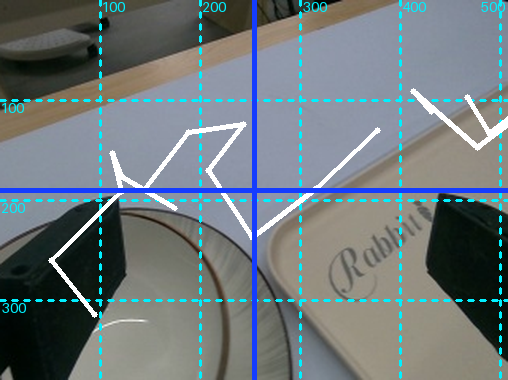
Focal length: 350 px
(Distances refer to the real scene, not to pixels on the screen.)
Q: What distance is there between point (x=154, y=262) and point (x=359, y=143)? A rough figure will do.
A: 202 mm.
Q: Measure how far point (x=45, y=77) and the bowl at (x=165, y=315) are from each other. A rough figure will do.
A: 1641 mm.
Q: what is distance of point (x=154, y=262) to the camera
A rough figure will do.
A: 211 mm.
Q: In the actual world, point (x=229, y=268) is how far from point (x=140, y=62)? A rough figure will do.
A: 1577 mm.
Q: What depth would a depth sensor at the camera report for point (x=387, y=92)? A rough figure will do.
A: 363 mm.
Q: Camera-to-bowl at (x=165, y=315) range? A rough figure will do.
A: 195 mm.
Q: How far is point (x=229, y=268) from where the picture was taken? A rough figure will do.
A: 199 mm.
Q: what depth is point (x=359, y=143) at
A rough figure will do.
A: 308 mm.
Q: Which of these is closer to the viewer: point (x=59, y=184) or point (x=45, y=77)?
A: Point (x=59, y=184).
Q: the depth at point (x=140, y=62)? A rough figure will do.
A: 1553 mm.
